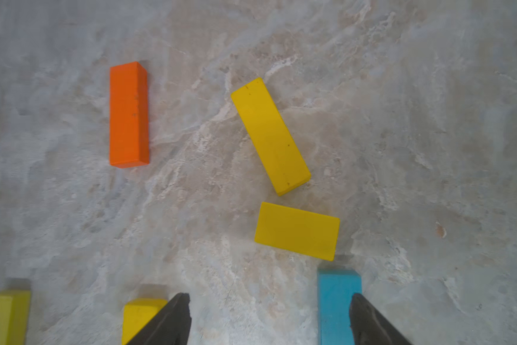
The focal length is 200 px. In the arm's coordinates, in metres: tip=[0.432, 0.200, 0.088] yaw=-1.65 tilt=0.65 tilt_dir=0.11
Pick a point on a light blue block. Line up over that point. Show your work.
Light blue block: pixel (339, 284)
Going straight down, the gripper lands at: (280, 269)
Offset right in the picture: about 0.044 m
Offset up in the picture: about -0.004 m
Picture right, in the arm's axes = (cos(yaw), sin(yaw)) = (cos(-1.65), sin(-1.65)) = (-0.079, -0.997)
Picture up, in the arm's axes = (-sin(yaw), cos(yaw)) = (0.997, -0.079)
Move = offset right * picture right + offset up * picture up = 0.044 * (-0.079, -0.997) + (-0.004) * (0.997, -0.079) = (-0.007, -0.044) m
Goal = tip + move = (0.432, 0.200) + (-0.007, -0.044) = (0.425, 0.156) m
Distance to move = sqrt((-0.007)^2 + (-0.044)^2) = 0.045 m
Already lined up (within 0.02 m)? 0.045 >= 0.02, so no
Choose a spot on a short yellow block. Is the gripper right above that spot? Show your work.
Short yellow block: pixel (140, 309)
Going straight down, the gripper lands at: (280, 269)
Offset right in the picture: about -0.110 m
Offset up in the picture: about -0.029 m
Picture right, in the arm's axes = (cos(yaw), sin(yaw)) = (cos(-1.65), sin(-1.65)) = (-0.079, -0.997)
Picture up, in the arm's axes = (-sin(yaw), cos(yaw)) = (0.997, -0.079)
Move = offset right * picture right + offset up * picture up = -0.110 * (-0.079, -0.997) + (-0.029) * (0.997, -0.079) = (-0.020, 0.112) m
Goal = tip + move = (0.432, 0.200) + (-0.020, 0.112) = (0.412, 0.312) m
Distance to move = sqrt((-0.020)^2 + 0.112^2) = 0.114 m
Lined up (within 0.02 m)? 0.114 >= 0.02, so no
